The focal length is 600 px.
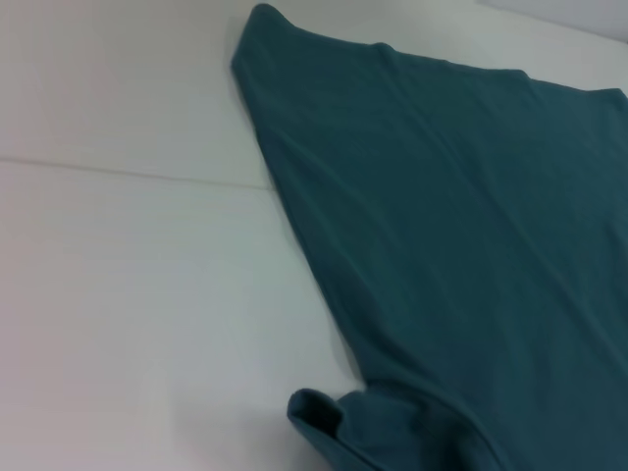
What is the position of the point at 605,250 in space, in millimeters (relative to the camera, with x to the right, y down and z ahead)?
(212, 8, 428)

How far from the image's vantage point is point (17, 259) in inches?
10.33

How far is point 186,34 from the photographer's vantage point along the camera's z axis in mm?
506

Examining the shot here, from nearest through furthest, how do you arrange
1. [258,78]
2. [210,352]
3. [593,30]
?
1. [210,352]
2. [258,78]
3. [593,30]

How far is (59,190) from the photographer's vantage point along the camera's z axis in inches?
12.05

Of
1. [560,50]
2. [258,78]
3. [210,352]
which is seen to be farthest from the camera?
[560,50]

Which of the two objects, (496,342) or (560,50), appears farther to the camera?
(560,50)

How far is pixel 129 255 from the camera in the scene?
0.28 meters

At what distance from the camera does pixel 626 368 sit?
0.33 m

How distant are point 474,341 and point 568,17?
2.990 feet

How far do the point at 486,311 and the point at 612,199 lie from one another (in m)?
0.25

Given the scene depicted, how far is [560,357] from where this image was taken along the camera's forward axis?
0.32 m

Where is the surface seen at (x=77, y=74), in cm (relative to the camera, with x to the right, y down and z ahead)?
(-15.4, -11.0, 40.2)

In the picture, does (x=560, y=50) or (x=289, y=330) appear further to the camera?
(x=560, y=50)

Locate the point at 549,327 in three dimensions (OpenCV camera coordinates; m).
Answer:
(0.134, 0.049, 0.336)

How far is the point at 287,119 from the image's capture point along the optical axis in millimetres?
437

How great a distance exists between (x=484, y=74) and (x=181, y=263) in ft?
1.59

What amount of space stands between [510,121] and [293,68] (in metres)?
0.22

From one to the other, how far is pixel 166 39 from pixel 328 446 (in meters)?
0.38

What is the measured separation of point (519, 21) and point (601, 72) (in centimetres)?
17.1

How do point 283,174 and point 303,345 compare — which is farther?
point 283,174

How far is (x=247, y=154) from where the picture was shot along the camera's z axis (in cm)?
39.0

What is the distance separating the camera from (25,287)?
0.826ft
